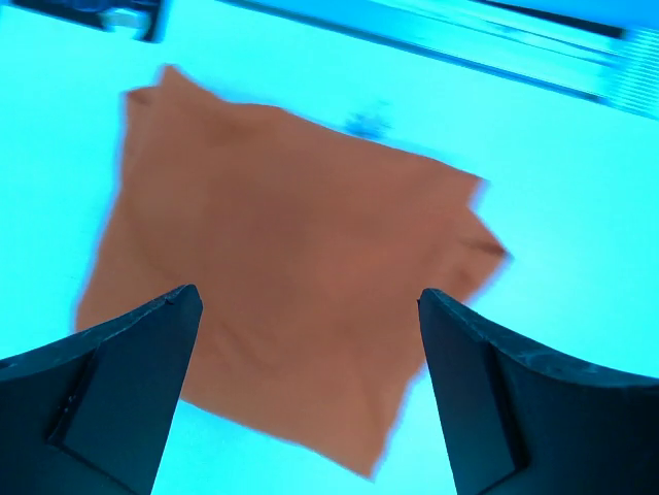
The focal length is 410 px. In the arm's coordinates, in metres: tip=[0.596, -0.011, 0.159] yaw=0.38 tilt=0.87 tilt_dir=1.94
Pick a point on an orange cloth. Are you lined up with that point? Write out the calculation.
Orange cloth: pixel (310, 232)
Where the gripper would land if lowered vertically: (313, 273)
Gap right in the picture ≈ -0.003 m
Gap up in the picture ≈ 0.028 m
Picture right, in the arm's axes = (cos(yaw), sin(yaw)) = (cos(0.38), sin(0.38)) = (0.929, 0.371)
Picture up, in the arm's axes = (-sin(yaw), cos(yaw)) = (-0.371, 0.929)
Move = gap right * picture right + gap up * picture up = -0.003 * (0.929, 0.371) + 0.028 * (-0.371, 0.929) = (-0.013, 0.025) m
Target = tip + move = (0.596, -0.011) + (-0.013, 0.025) = (0.583, 0.014) m
Length of the move = sqrt((-0.013)^2 + 0.025^2) = 0.028 m
Lined up (within 0.02 m)? 0.028 >= 0.02, so no
